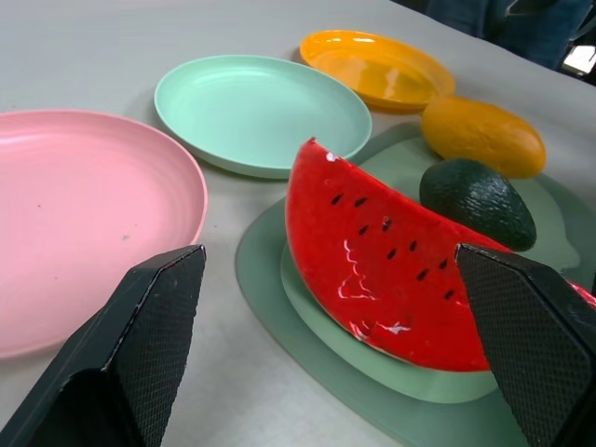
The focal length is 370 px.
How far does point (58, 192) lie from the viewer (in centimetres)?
23.8

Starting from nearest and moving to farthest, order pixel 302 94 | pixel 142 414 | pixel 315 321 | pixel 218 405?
pixel 142 414, pixel 218 405, pixel 315 321, pixel 302 94

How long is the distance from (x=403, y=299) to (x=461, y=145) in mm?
188

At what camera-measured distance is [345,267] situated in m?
0.188

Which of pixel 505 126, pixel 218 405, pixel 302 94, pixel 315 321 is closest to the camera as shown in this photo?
pixel 218 405

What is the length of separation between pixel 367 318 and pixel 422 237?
0.165 ft

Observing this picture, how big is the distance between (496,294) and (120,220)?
21.8 centimetres

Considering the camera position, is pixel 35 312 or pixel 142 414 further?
pixel 35 312

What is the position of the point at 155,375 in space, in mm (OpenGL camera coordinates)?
(-27, -29, -69)

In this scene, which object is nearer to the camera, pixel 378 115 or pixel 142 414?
pixel 142 414

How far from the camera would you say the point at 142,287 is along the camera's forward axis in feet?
0.227

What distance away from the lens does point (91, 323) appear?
6.3cm

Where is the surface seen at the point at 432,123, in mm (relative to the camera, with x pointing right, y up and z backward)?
(117, 90, -320)

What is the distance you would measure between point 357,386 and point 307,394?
0.083ft

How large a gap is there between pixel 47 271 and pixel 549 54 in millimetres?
997

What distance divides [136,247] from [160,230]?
1.7 cm

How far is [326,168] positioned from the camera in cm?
18.6

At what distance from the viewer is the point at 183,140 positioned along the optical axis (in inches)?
10.55

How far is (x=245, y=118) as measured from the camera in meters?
0.333

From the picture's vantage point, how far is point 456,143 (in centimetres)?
30.9

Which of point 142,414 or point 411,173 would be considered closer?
point 142,414

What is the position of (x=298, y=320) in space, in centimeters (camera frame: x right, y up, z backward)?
(0.0, -5.3, -20.2)

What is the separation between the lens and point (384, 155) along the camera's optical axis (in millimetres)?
330
